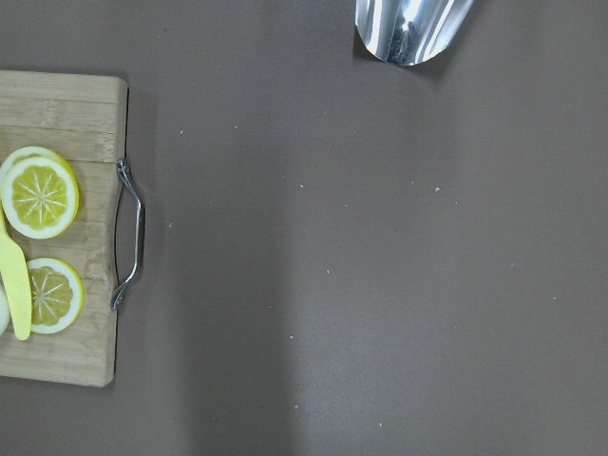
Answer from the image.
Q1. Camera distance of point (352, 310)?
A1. Its depth is about 0.346 metres.

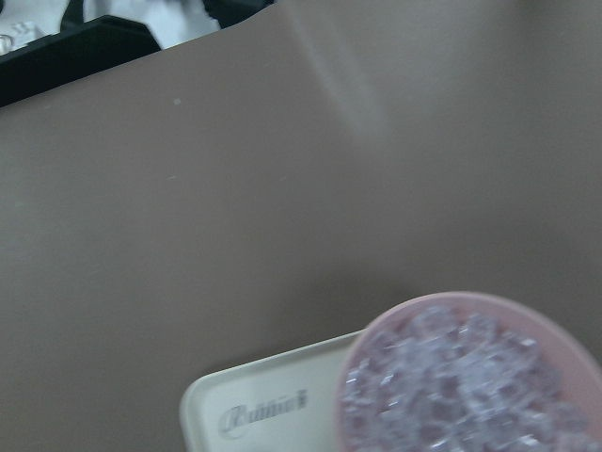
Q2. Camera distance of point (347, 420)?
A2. Its depth is about 0.338 metres.

